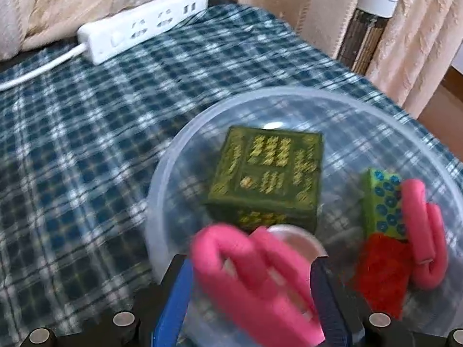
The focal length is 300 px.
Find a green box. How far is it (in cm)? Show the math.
Location: (266, 181)
Opposite edges: (214, 176), (319, 185)
Size in the image = √((319 - 214)² + (185 - 176)²) = 105 px
Physical size ≈ 6.1 cm
Distance = focal length × physical size / size in the image = 300 × 6.1 / 105 = 17.4 cm
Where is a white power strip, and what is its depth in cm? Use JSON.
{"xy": [105, 38], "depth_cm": 26.6}
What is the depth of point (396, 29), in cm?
64.7
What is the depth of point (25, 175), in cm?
18.9
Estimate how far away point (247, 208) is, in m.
0.160
